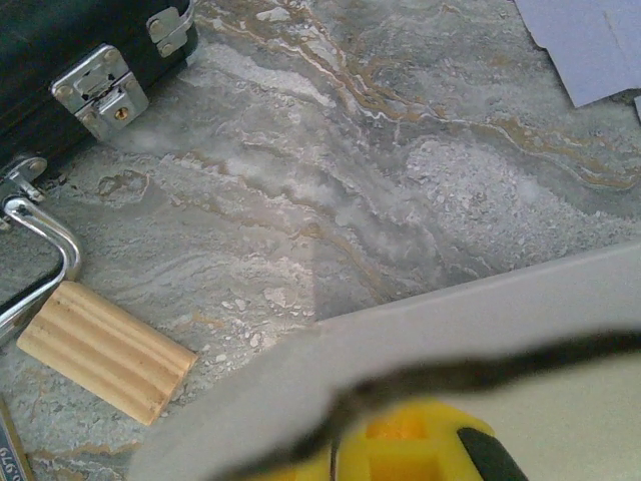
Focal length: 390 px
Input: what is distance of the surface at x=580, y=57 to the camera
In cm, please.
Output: Its depth is about 21.2 cm.
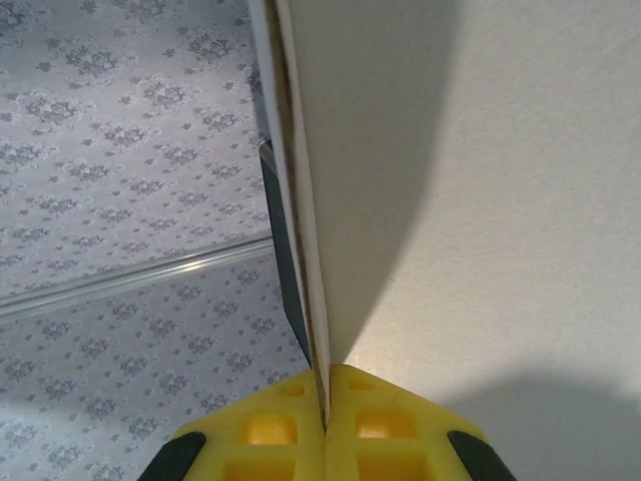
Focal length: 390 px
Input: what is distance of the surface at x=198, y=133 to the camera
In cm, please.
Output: Its depth is about 57.3 cm.
